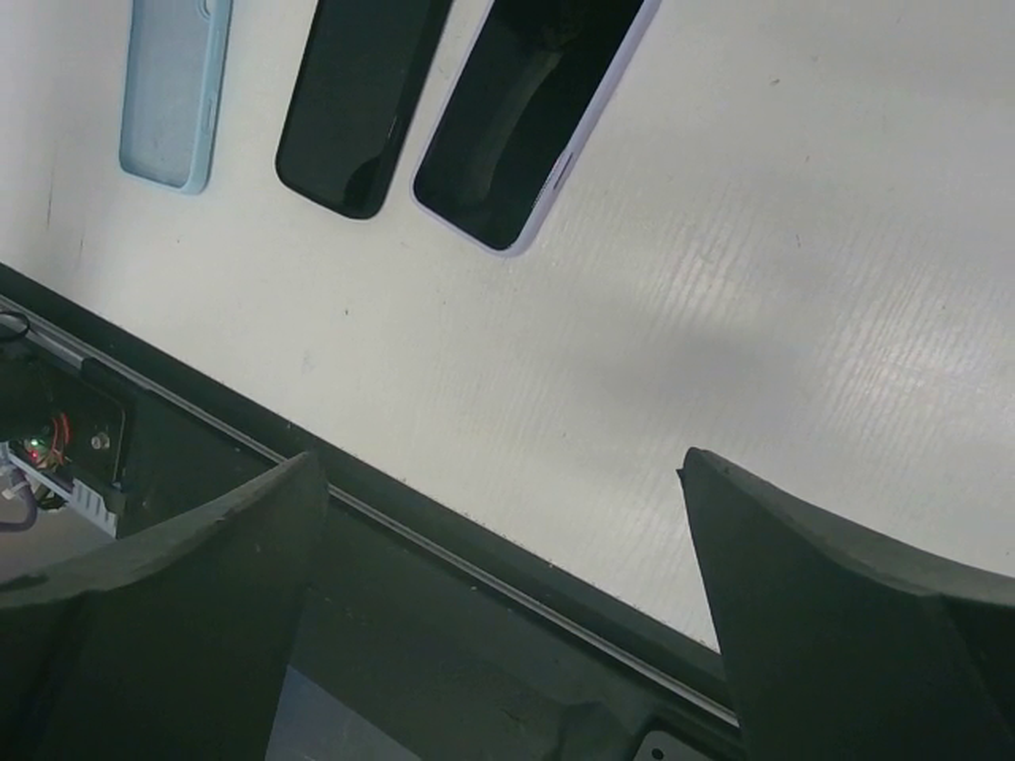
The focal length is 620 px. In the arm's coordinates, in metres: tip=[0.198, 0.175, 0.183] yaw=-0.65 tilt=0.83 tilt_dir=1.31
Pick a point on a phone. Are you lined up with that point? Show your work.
Phone: at (368, 54)
Going straight down, the gripper lands at: (641, 382)
Error right in the image ≈ -0.148 m
Error up in the image ≈ 0.173 m
Image right, in the arm's axes = (cos(yaw), sin(yaw)) = (cos(-0.65), sin(-0.65)) = (0.796, -0.605)
Image up, in the arm's axes = (-sin(yaw), cos(yaw)) = (0.605, 0.796)
Move = error right · image right + error up · image up = -0.148 · (0.796, -0.605) + 0.173 · (0.605, 0.796) = (-0.013, 0.227) m
Target = tip + move = (0.198, 0.175) + (-0.013, 0.227) = (0.185, 0.402) m
Distance to move = √((-0.013)² + 0.227²) = 0.227 m
Lined up (within 0.02 m)? 0.227 ≥ 0.02, so no
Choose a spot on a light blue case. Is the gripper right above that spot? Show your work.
Light blue case: at (178, 35)
Going straight down, the gripper lands at: (641, 382)
Error right in the image ≈ -0.298 m
Error up in the image ≈ 0.210 m
Image right, in the arm's axes = (cos(yaw), sin(yaw)) = (cos(-0.65), sin(-0.65)) = (0.796, -0.605)
Image up, in the arm's axes = (-sin(yaw), cos(yaw)) = (0.605, 0.796)
Move = error right · image right + error up · image up = -0.298 · (0.796, -0.605) + 0.210 · (0.605, 0.796) = (-0.110, 0.347) m
Target = tip + move = (0.198, 0.175) + (-0.110, 0.347) = (0.088, 0.522) m
Distance to move = √((-0.110)² + 0.347²) = 0.364 m
Lined up (within 0.02 m)? 0.364 ≥ 0.02, so no
